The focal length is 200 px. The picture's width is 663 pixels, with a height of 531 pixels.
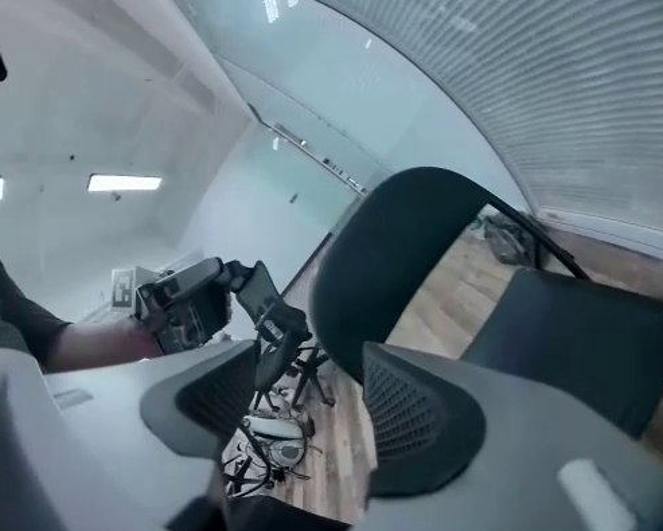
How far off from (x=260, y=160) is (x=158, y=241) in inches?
108.40

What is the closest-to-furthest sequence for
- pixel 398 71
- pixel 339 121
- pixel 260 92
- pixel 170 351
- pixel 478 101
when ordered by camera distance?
pixel 170 351
pixel 478 101
pixel 398 71
pixel 339 121
pixel 260 92

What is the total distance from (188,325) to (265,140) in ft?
13.456

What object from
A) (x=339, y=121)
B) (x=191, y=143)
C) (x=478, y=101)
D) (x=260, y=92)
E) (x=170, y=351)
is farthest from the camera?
(x=191, y=143)

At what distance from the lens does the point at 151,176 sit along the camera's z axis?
214.1 cm

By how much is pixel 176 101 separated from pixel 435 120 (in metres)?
3.803

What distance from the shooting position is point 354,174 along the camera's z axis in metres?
2.525

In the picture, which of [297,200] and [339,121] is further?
[297,200]

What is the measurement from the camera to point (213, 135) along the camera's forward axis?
10.195 feet

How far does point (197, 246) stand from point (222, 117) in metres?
2.718

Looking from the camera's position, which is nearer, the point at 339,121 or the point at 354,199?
the point at 339,121

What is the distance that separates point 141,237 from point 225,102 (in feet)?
10.447

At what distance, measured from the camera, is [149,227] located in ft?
11.077

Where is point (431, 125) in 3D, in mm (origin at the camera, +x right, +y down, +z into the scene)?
(470, -627, 761)

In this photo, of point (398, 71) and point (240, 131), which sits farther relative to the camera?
point (240, 131)

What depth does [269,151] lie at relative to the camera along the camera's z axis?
340.8 centimetres

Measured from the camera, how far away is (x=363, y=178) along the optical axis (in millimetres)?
2381

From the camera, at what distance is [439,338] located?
1.033 meters

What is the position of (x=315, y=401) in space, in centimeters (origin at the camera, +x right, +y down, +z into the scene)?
(-11.8, 113.2, 154.2)

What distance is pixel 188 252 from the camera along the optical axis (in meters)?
3.747

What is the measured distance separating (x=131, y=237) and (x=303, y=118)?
381.5 centimetres

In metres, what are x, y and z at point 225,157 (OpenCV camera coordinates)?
(-2.062, -2.079, 3.308)

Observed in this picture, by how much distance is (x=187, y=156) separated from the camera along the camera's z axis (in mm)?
3133
